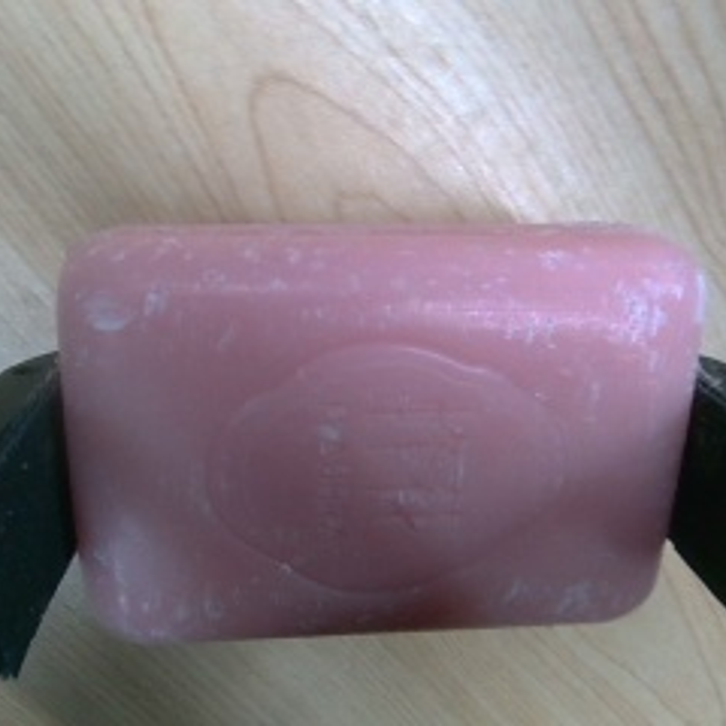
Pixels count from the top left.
- the pink soap bar physical width: 2 inches
- the pink soap bar overall length: 3 inches
- the pink soap bar distance from viewpoint: 3 inches
